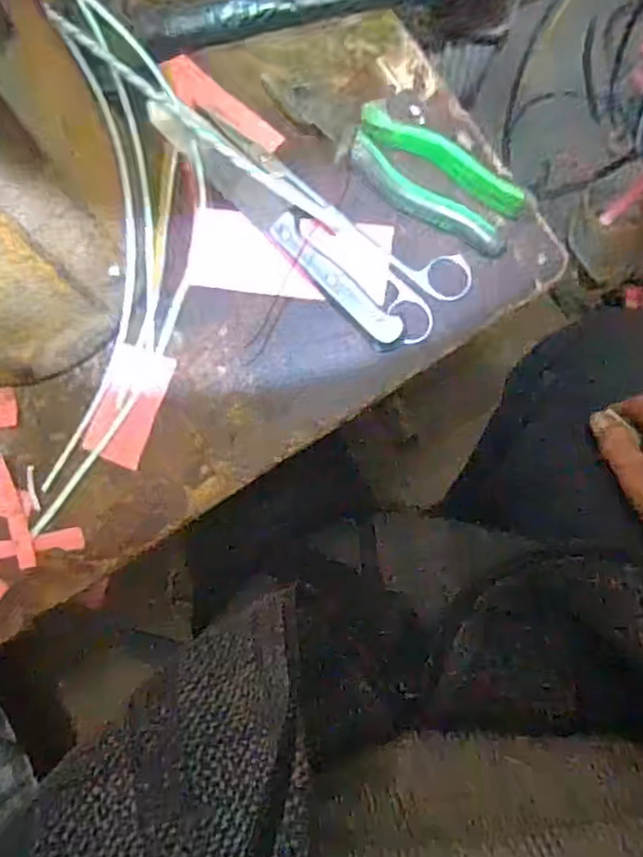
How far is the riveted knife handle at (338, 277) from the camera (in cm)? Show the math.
Endpoints: (274, 221), (398, 343)
Real size ≈ 11.4 cm
Size in pixels = √((398 - 274)² + (343 - 221)²) = 174 px
Focal length ≈ 650 px
Depth = focal length × real size / size in pixels = 650 × 11.4 / 174 = 42.6 cm
